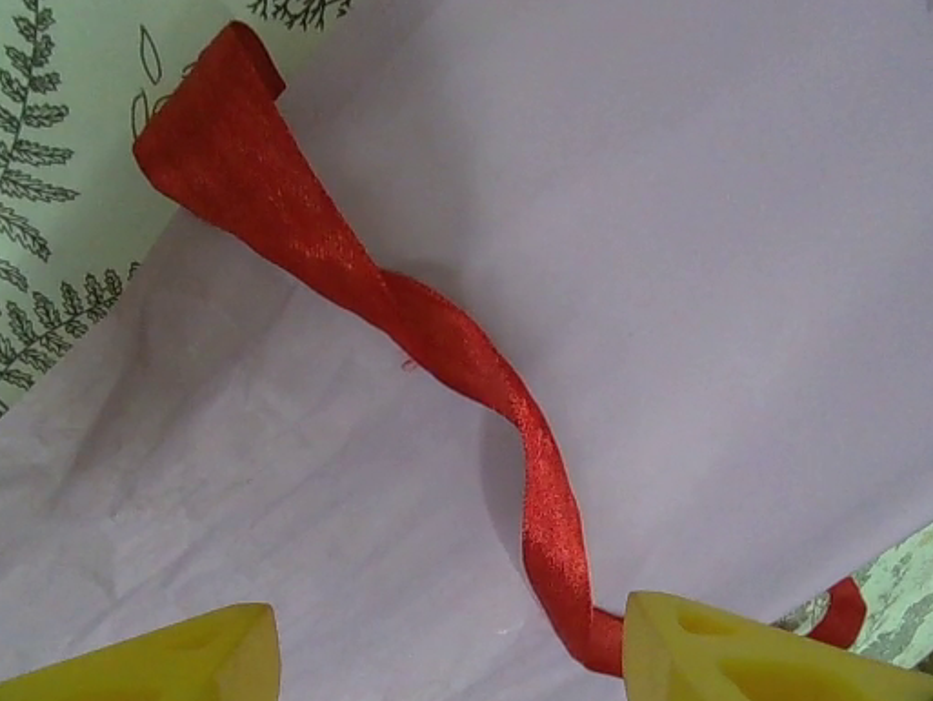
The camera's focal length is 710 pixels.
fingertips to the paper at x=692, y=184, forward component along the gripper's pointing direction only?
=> 3.1 inches
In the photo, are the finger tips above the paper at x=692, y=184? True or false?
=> false
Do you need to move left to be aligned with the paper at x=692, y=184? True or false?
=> false
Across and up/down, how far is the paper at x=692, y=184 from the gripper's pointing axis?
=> right by 2.1 inches and up by 1.7 inches
